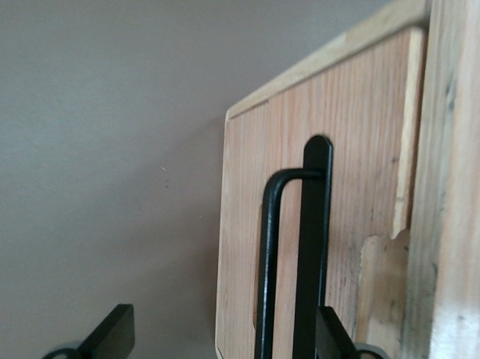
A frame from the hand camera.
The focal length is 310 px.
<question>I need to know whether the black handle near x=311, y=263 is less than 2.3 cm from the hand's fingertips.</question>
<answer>No</answer>
